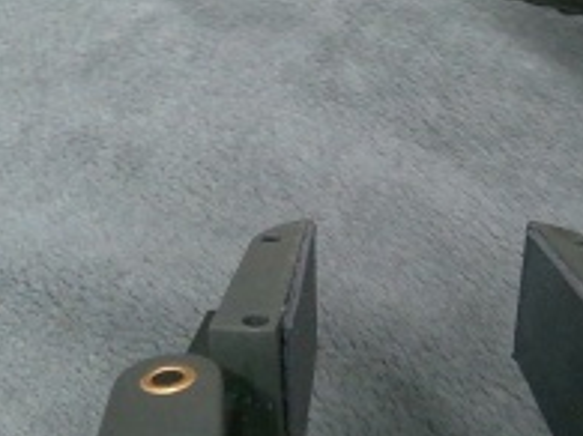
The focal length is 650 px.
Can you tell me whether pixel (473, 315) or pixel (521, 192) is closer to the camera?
pixel (473, 315)

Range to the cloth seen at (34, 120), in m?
0.181 m

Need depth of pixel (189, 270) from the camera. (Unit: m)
0.148 m

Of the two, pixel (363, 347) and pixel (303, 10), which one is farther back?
pixel (303, 10)

